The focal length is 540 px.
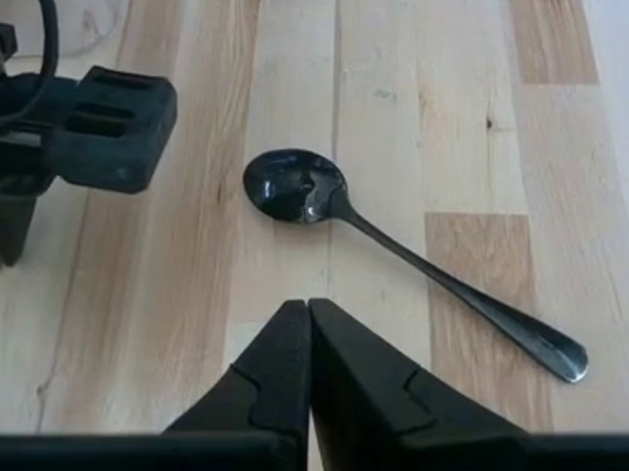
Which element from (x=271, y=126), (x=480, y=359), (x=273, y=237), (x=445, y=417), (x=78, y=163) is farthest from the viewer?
(x=271, y=126)

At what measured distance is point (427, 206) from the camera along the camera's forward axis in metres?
0.258

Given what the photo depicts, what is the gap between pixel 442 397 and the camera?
6.8cm

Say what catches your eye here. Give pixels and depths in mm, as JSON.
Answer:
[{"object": "dark spoon", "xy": [395, 254], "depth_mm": 242}]

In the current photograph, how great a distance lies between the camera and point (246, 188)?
0.848 feet

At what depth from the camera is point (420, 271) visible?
24.0 cm

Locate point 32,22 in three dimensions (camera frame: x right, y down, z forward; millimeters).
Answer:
(-169, -128, 303)

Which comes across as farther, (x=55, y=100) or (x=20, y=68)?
(x=20, y=68)

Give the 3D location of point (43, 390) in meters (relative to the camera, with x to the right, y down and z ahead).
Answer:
(-0.118, 0.068, 0.225)

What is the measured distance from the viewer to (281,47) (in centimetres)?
29.4

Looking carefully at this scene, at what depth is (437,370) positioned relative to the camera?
22.9 cm

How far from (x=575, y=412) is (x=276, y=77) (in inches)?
8.20

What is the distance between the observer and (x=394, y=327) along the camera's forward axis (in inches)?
9.29

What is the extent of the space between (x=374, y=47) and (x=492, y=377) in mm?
178

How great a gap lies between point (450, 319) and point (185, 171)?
143mm

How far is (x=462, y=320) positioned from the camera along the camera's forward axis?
0.237 metres

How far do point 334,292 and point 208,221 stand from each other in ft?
0.226

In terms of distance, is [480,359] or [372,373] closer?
[372,373]
